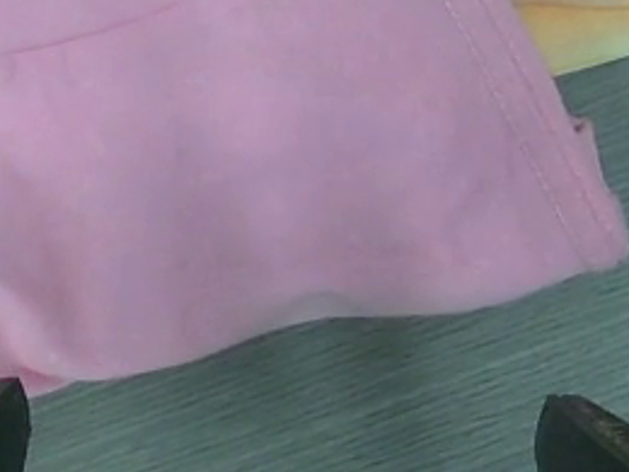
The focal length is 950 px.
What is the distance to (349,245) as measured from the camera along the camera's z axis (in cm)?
22.9

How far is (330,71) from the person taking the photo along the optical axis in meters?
0.23

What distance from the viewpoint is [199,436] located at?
0.25m

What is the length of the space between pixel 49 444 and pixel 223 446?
1.95 inches

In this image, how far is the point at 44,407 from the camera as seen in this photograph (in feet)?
0.85

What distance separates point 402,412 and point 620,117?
0.305ft

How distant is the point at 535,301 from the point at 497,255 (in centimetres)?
2.8

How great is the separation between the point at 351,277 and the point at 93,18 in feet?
0.30

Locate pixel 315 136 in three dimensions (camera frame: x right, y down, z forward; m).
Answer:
(0.000, -0.023, 0.229)

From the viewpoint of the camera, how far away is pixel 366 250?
229 mm

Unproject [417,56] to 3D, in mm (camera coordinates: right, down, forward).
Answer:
(23, -41, 221)

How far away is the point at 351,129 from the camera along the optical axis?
227 mm

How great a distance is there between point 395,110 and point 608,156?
0.06 meters

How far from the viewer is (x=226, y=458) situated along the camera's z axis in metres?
0.25

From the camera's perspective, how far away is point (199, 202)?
237mm

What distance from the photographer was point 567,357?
0.24 metres

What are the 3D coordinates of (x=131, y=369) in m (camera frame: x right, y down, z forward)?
(-0.046, 0.034, 0.236)

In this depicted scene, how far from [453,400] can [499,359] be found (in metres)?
0.02

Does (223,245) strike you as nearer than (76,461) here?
Yes

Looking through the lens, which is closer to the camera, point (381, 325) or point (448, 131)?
point (448, 131)
